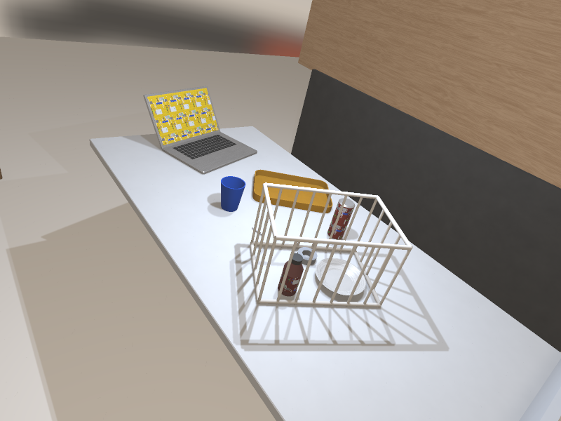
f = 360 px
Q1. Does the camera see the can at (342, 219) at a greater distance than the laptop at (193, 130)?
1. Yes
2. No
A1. 2. No

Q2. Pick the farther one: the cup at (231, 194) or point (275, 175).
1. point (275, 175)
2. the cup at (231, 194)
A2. 1. point (275, 175)

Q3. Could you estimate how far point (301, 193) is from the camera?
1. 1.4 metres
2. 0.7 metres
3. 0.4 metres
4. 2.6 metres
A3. 1. 1.4 metres

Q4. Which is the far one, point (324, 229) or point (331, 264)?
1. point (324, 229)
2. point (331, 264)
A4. 1. point (324, 229)

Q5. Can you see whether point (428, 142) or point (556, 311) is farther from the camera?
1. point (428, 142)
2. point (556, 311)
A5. 1. point (428, 142)

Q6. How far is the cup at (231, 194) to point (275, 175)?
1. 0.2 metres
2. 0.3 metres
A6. 2. 0.3 metres

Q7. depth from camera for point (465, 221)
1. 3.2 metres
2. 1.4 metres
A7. 2. 1.4 metres

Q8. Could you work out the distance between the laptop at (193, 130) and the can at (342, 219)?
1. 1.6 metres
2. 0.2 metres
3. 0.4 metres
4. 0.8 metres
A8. 4. 0.8 metres

